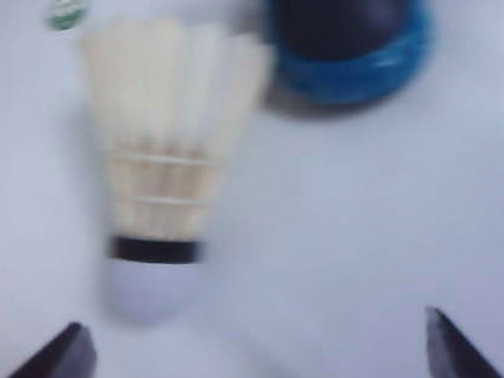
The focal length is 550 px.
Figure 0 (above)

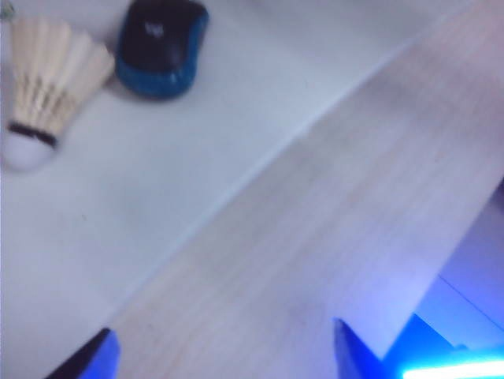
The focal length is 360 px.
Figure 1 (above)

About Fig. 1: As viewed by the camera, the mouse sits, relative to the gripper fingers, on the left.
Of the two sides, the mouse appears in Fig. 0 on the right.
